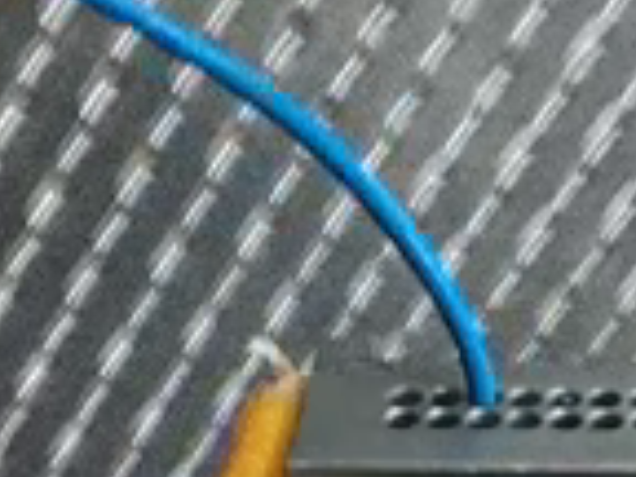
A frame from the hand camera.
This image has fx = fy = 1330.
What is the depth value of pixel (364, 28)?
It's about 28.0 cm away.
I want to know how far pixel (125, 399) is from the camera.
32.7 cm from the camera.
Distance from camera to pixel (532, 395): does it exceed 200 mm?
No
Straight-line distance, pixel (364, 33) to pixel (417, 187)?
That's roughly 3.8 cm.
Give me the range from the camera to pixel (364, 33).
Somewhere near 28.1 cm.
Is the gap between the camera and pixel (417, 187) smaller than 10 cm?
No
